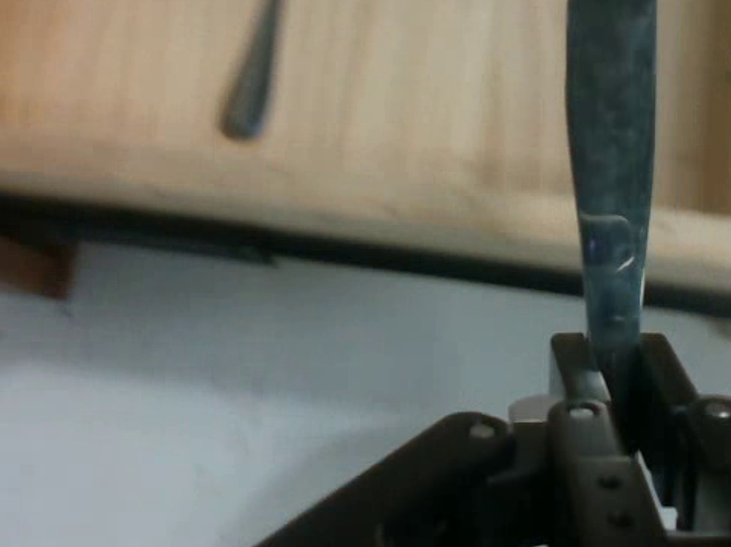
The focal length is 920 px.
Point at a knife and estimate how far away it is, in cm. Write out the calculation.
Location: (611, 113)
Opposite edges: (568, 142), (653, 143)
Apparent span = √((653 − 568)² + (143 − 142)²) = 85 px
Actual span ≈ 1.5 cm
Depth = focal length × actual span / apparent span = 920 × 1.5 / 85 = 16.2 cm
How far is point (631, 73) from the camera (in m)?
0.162
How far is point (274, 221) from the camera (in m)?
0.307
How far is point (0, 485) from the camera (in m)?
0.374
